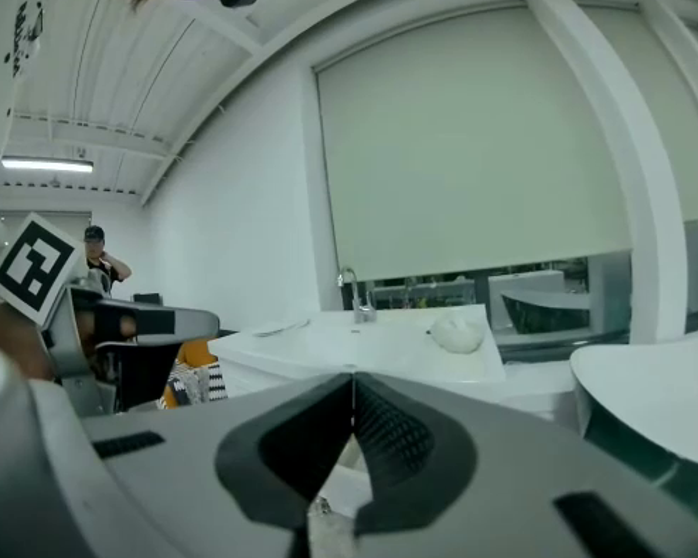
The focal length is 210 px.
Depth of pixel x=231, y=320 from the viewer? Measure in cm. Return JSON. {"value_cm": 138.8}
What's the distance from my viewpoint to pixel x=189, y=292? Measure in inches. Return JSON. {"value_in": 66.4}
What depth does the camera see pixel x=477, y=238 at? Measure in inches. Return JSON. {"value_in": 29.9}
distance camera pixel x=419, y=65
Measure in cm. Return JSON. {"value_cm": 64.9}
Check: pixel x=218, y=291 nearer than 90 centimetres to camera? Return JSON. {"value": false}
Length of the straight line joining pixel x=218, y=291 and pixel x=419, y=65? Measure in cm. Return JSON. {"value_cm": 177.4}
